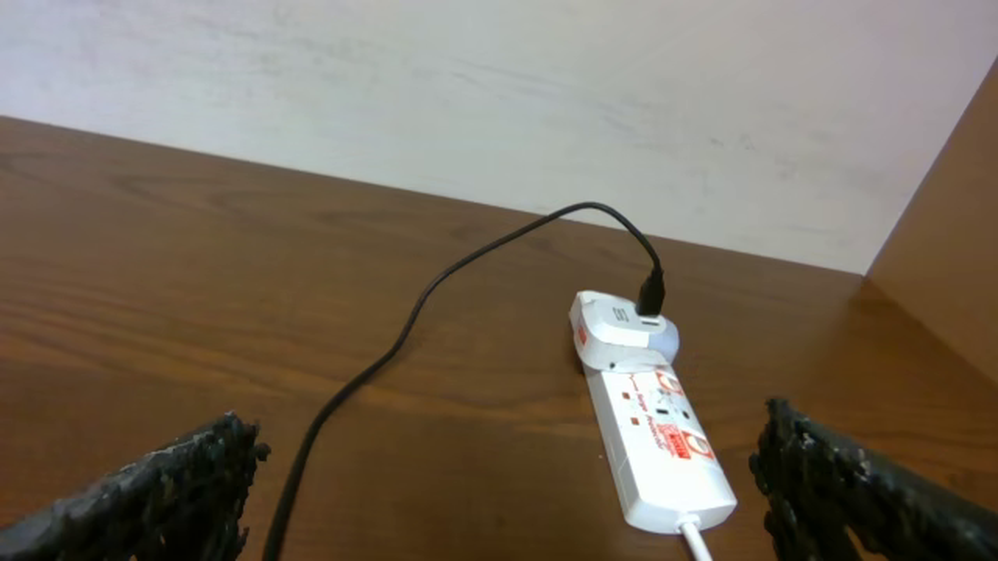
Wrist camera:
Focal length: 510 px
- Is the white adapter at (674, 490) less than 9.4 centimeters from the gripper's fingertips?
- No
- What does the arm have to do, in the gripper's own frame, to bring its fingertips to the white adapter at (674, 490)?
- Right: 9.6 centimeters, down: 14.4 centimeters, forward: 12.7 centimeters
